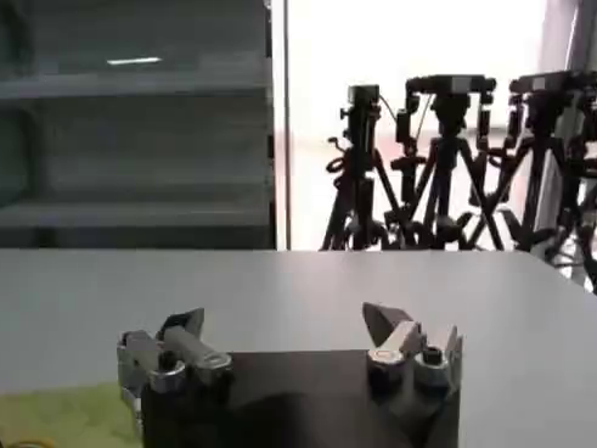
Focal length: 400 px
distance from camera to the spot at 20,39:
1.34 m
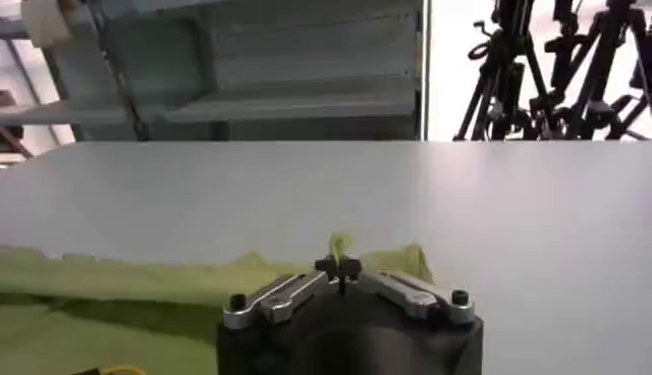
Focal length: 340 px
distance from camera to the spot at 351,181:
0.44 m
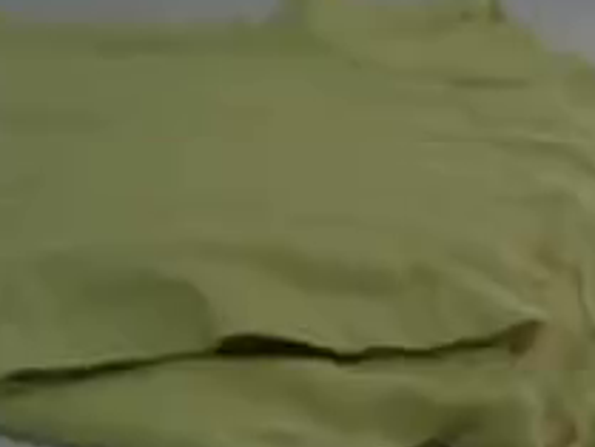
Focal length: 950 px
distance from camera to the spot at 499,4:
0.52 m
